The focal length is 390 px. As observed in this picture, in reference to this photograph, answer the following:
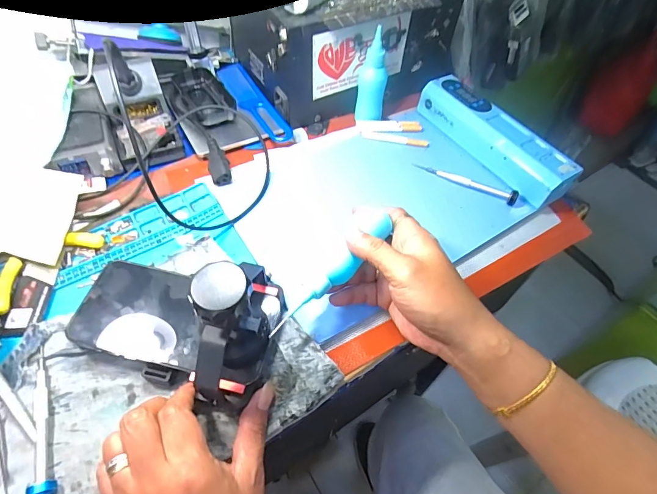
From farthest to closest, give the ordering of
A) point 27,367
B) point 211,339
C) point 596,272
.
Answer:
point 596,272, point 27,367, point 211,339

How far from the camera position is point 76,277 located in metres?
0.371

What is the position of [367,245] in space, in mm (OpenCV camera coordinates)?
(31, -1, 311)

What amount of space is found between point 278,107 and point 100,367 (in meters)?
0.349

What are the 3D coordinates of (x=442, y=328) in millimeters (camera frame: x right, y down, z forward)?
(85, 60, 291)

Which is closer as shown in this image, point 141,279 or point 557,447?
point 557,447

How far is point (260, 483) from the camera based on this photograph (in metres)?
0.282

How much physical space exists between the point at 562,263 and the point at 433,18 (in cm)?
119.2

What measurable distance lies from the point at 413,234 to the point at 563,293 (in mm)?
1252

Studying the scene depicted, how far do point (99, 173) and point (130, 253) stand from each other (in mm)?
122

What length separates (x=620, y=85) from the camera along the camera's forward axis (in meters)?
1.256

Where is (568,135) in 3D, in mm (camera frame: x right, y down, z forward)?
(934, -434, 1535)

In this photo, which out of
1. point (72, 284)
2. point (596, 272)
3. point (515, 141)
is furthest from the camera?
point (596, 272)

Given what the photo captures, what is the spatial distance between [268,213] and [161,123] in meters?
0.187

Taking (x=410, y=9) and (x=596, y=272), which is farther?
(x=596, y=272)

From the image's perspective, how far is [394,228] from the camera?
348 millimetres

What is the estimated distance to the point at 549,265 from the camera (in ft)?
4.564

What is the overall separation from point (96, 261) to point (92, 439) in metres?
0.164

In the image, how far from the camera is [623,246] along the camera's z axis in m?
1.195

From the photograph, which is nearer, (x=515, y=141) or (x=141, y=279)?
(x=141, y=279)

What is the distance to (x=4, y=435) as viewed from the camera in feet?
0.958

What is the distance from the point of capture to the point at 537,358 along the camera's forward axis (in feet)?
0.954

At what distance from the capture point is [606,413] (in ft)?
0.924
